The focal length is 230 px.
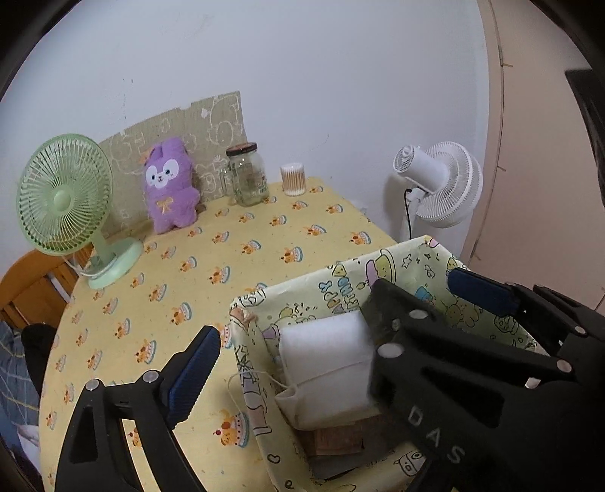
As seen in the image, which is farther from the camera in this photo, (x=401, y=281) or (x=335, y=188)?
(x=335, y=188)

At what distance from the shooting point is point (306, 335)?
0.566ft

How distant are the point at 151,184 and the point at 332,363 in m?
0.533

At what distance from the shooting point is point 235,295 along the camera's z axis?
31.1 centimetres

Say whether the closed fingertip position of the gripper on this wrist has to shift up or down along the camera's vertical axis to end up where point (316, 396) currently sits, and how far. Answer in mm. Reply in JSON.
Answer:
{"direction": "down", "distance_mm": 50}

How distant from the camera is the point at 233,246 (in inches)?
15.90

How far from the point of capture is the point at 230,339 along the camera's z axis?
0.257 m

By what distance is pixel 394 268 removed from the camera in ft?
0.672

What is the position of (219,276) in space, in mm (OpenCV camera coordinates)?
(-133, 18, 346)

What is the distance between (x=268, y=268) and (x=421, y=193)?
539 mm

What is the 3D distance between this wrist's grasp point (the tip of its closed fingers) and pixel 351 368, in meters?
0.047

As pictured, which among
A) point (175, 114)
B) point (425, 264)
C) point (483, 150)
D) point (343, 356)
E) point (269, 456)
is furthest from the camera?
point (483, 150)

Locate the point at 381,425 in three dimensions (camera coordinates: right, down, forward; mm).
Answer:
(65, 138, 157)

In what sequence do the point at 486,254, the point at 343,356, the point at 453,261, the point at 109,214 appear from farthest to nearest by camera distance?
the point at 486,254, the point at 109,214, the point at 453,261, the point at 343,356

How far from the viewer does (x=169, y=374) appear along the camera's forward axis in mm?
71

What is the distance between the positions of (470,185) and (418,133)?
312 millimetres

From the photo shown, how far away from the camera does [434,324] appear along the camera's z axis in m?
0.073

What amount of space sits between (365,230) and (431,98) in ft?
2.183

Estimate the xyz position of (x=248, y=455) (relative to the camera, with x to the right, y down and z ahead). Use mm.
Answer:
(-51, 172, 153)

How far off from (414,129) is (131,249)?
922 millimetres

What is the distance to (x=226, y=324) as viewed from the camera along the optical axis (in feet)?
0.897

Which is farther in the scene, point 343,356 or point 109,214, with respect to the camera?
point 109,214

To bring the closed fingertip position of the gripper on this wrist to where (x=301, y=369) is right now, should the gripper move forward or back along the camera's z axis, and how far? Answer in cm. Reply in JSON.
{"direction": "forward", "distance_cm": 2.0}

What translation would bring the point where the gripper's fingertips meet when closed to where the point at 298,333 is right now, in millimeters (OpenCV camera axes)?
(-5, 19, 45)

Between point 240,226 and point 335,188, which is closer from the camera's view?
point 240,226

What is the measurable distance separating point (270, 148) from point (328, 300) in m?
0.519

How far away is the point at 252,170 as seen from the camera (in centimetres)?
48.0
